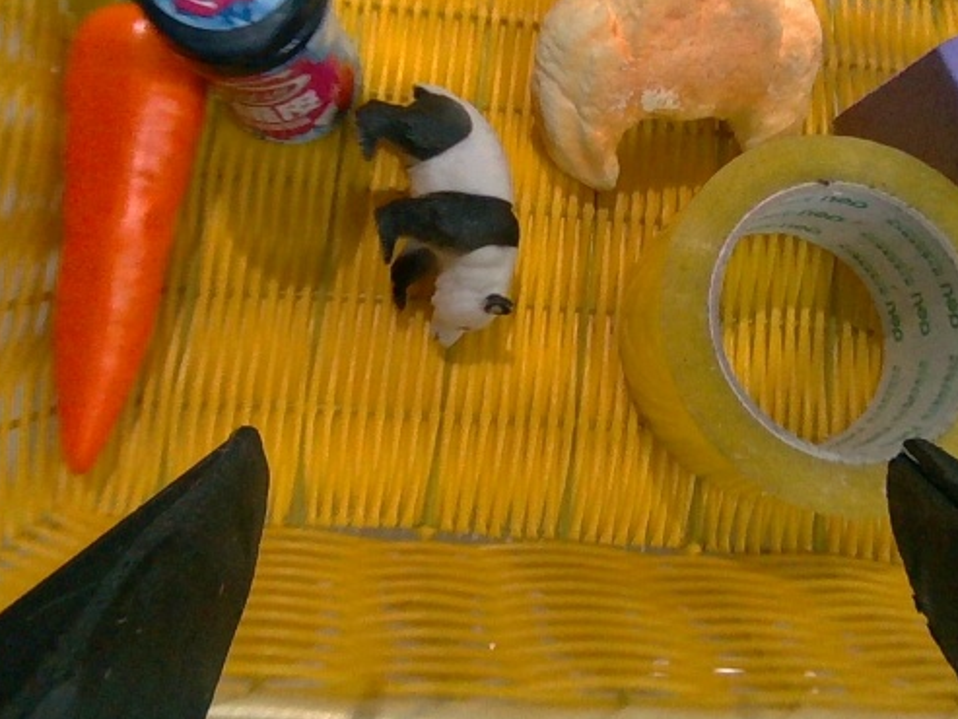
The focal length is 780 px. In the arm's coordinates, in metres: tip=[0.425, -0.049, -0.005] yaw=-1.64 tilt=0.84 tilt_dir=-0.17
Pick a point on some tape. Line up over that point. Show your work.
Tape: pixel (939, 273)
Where the gripper would land: (463, 512)
Offset right in the image ≈ 0.134 m
Offset up in the image ≈ 0.068 m
Image right, in the arm's axes = (cos(yaw), sin(yaw)) = (cos(-1.64), sin(-1.64)) = (-0.069, -0.998)
Image up, in the arm's axes = (-sin(yaw), cos(yaw)) = (0.998, -0.069)
Move = offset right × image right + offset up × image up = 0.134 × (-0.069, -0.998) + 0.068 × (0.998, -0.069) = (0.059, -0.138) m
Goal = tip + move = (0.425, -0.049) + (0.059, -0.138) = (0.484, -0.187) m
Distance to move = √(0.059² + (-0.138)²) = 0.150 m
Lined up before the move (within 0.02 m)? 0.150 ≥ 0.02, so no
